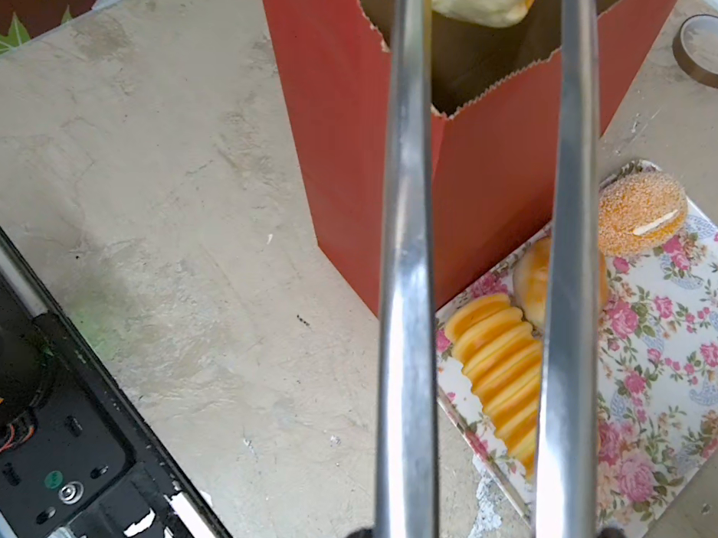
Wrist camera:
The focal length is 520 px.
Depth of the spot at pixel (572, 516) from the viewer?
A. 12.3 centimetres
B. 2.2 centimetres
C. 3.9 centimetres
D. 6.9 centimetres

D

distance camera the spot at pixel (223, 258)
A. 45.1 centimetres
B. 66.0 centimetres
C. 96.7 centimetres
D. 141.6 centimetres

A

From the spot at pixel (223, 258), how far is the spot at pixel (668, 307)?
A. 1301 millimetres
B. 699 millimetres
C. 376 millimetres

C

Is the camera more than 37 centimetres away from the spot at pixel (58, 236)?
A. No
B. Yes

B

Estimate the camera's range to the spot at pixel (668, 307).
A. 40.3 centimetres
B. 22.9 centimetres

A

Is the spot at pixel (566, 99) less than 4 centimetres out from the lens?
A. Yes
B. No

B

